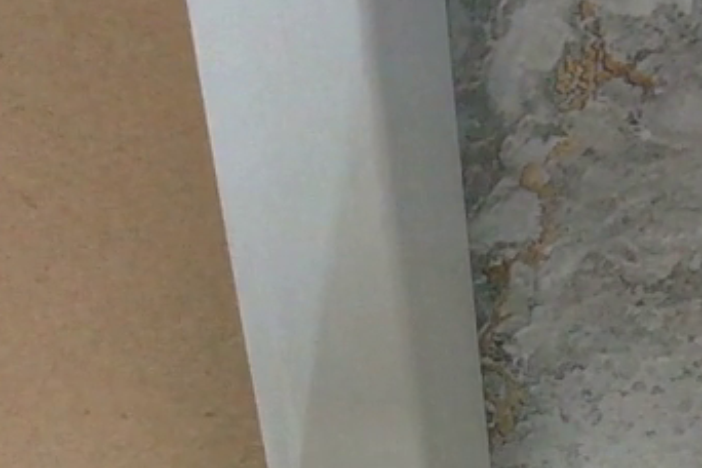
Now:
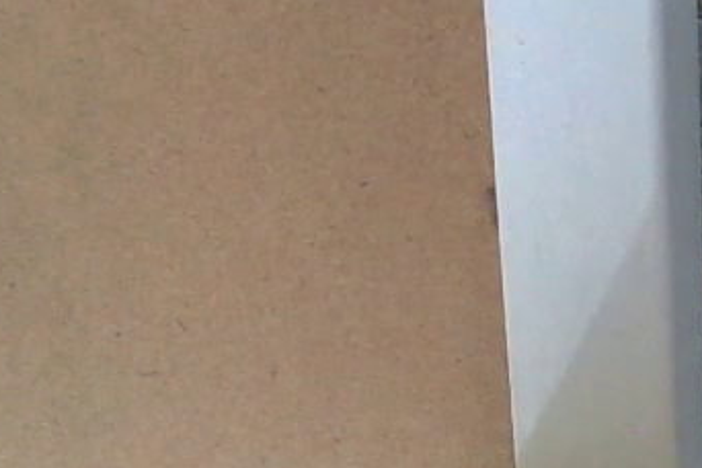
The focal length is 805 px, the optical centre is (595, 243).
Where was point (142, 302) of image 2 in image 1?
out of view
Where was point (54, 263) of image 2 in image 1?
out of view
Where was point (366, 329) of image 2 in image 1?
out of view
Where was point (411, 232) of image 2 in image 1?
out of view
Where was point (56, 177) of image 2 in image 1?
out of view
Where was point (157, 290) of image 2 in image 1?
out of view
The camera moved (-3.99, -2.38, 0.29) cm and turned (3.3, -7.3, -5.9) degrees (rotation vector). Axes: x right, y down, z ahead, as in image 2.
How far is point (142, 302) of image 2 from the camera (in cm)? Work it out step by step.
Same point in image 1: out of view, so can't triangulate
Depth: about 13.1 cm
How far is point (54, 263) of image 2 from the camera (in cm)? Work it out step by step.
Same point in image 1: out of view, so can't triangulate
Depth: about 13.4 cm
